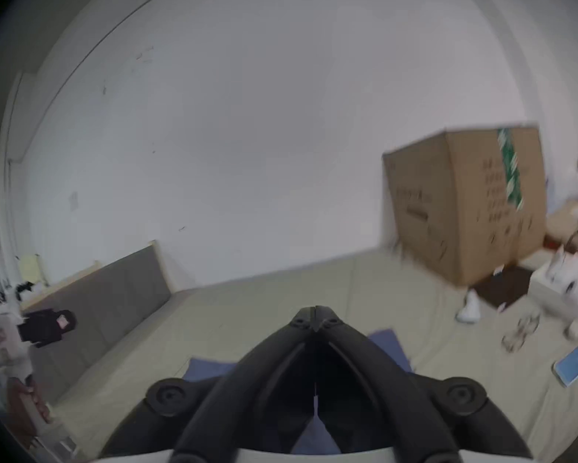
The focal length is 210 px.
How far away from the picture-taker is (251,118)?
1.074 meters

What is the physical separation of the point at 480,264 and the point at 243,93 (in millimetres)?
1401

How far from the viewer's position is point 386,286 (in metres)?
0.752

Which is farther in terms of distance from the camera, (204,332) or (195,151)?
(195,151)

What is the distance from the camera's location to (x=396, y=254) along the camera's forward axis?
101.2cm

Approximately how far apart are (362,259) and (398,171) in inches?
20.36

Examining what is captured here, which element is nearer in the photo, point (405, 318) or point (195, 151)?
point (405, 318)

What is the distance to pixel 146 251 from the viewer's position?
3.741ft

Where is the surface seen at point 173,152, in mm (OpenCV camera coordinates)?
(-763, -496, 1180)

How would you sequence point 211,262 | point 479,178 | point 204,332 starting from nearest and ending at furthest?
1. point 479,178
2. point 204,332
3. point 211,262

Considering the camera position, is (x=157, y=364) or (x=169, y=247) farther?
(x=169, y=247)

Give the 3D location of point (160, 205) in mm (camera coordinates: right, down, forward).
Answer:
(-877, -164, 1256)

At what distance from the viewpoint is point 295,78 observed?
0.990 metres

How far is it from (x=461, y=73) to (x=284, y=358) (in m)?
1.709

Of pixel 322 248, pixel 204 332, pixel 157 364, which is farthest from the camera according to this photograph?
pixel 322 248

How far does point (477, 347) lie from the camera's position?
0.983ft

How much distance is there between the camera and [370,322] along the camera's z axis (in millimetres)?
575

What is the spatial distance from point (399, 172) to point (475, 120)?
78.4 cm

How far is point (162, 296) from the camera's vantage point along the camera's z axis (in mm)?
1167

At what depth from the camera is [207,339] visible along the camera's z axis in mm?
729

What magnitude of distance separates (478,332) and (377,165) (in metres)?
0.931

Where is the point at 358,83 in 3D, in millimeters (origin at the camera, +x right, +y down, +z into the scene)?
(371, -834, 940)

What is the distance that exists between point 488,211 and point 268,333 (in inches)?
32.72
